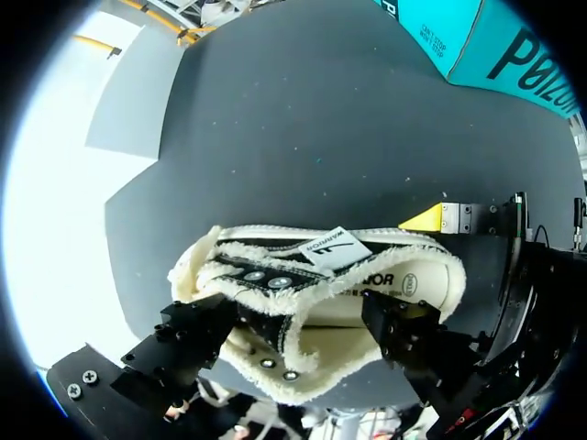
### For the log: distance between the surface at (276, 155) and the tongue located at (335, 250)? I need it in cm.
About 11.3 cm

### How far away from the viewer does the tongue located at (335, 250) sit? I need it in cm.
About 11.5 cm

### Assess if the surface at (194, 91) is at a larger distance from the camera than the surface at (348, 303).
Yep

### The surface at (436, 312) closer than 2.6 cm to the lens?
Nope

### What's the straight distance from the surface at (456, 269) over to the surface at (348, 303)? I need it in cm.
About 8.4 cm

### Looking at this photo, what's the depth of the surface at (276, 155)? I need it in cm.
About 17.9 cm

